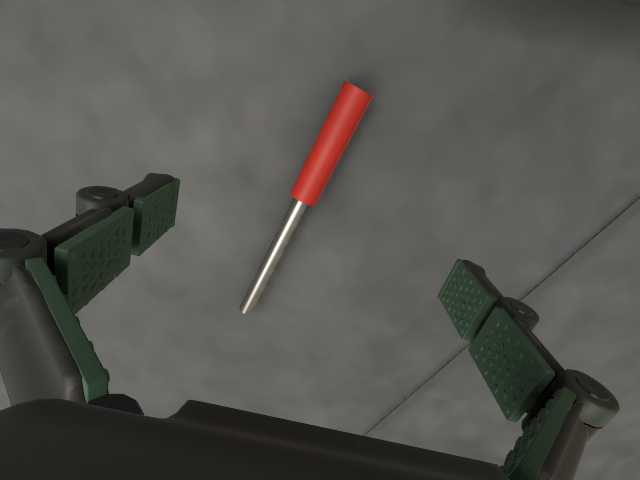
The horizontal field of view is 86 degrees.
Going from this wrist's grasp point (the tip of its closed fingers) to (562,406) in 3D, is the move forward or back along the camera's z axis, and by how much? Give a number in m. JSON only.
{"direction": "back", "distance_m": 0.076}

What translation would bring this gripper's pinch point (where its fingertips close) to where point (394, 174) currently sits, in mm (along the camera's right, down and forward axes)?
(74, -66, 170)

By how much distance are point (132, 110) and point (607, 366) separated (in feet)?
2.056

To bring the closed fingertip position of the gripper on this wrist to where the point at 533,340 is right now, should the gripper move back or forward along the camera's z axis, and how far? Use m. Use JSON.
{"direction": "back", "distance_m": 0.049}

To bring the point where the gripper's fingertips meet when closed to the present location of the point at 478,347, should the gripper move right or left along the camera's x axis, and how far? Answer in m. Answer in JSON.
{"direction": "right", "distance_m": 0.065}

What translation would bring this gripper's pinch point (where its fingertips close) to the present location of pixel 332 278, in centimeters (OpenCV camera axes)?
(1.5, 4.3, 22.2)

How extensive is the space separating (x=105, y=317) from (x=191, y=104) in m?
0.281

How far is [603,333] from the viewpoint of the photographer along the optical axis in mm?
422

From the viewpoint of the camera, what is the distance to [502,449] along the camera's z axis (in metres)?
0.516

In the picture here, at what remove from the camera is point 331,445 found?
5.0 cm

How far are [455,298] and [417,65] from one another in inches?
8.87

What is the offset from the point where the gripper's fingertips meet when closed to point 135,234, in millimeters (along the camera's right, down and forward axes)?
(-70, -3, -38)

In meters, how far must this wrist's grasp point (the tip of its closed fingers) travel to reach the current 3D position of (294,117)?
0.189

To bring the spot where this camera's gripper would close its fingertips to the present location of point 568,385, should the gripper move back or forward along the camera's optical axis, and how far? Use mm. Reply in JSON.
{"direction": "back", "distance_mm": 67}

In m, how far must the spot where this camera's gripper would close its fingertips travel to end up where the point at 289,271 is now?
0.224

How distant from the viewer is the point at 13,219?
0.365 meters

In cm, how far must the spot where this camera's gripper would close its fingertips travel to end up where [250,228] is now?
21.0

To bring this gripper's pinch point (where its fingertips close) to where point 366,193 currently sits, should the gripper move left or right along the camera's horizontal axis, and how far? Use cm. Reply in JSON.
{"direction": "right", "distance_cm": 4.8}

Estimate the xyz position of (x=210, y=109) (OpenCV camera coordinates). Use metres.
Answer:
(-0.101, -0.120, 0.316)

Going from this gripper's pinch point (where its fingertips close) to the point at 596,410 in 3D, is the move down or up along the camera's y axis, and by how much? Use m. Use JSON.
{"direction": "down", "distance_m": 0.048}
